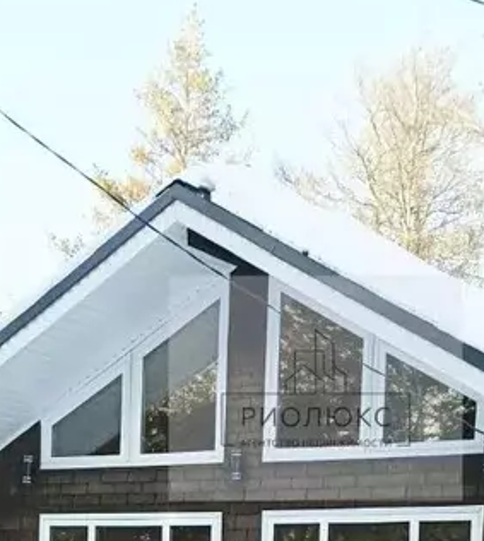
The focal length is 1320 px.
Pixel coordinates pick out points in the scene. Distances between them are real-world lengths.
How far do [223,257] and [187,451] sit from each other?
1543mm

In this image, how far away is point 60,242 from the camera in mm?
26200

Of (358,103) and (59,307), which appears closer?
(59,307)

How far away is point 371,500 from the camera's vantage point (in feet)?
30.3

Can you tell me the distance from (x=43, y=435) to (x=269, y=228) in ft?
10.3

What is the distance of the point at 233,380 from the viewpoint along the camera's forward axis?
1014 centimetres

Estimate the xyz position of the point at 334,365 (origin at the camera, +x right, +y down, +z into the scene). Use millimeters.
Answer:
(677, 694, 9665)

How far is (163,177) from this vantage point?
25789 millimetres

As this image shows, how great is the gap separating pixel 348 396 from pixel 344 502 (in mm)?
777

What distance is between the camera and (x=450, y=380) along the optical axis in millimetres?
8827

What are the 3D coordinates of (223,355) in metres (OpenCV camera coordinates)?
(-0.15, 0.65, 10.24)

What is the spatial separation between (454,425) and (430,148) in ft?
43.5

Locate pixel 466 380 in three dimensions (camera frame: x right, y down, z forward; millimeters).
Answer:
(1429, 700, 8358)

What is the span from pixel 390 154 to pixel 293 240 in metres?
13.2

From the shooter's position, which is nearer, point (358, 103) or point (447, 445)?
point (447, 445)

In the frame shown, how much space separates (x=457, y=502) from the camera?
887 centimetres

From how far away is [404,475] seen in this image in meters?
9.14

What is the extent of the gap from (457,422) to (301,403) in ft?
4.19

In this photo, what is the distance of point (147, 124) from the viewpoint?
2633cm

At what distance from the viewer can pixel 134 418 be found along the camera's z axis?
34.9 feet

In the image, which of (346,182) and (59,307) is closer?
(59,307)
